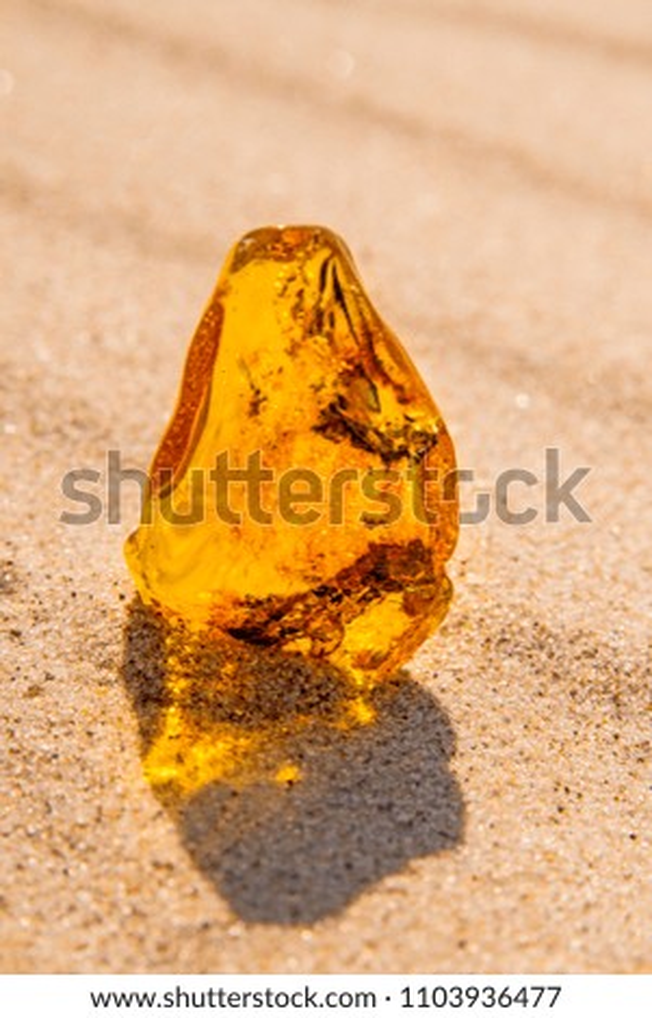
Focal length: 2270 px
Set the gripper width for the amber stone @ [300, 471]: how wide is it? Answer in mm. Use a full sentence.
The width of the amber stone @ [300, 471] is 26 millimetres.
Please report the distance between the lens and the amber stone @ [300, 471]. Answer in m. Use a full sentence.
The amber stone @ [300, 471] appears at a camera distance of 0.197 metres.
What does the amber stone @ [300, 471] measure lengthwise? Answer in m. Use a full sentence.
The length of the amber stone @ [300, 471] is about 0.038 metres.
